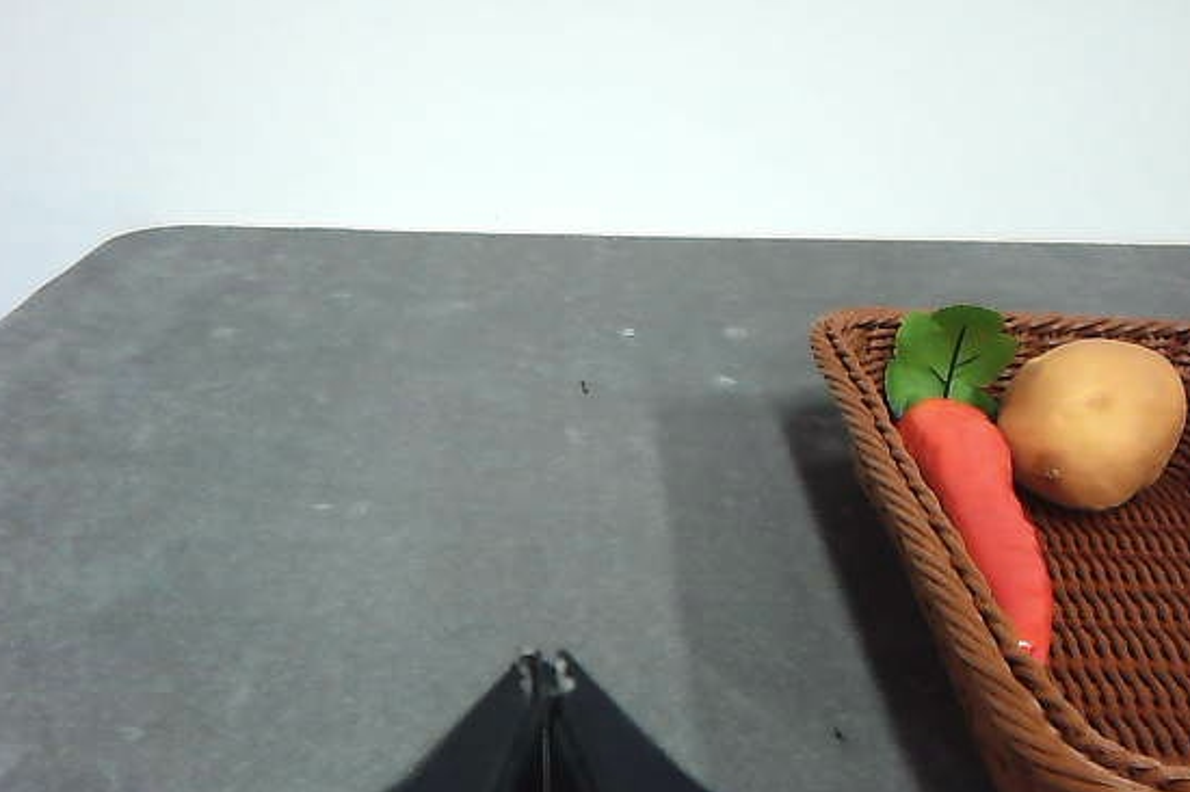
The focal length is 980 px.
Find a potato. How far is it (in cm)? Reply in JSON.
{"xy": [1091, 420], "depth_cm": 36.0}
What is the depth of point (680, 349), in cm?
55.3
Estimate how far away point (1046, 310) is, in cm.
62.2
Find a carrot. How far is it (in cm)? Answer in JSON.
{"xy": [985, 518], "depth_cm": 33.4}
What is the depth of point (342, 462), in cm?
43.4
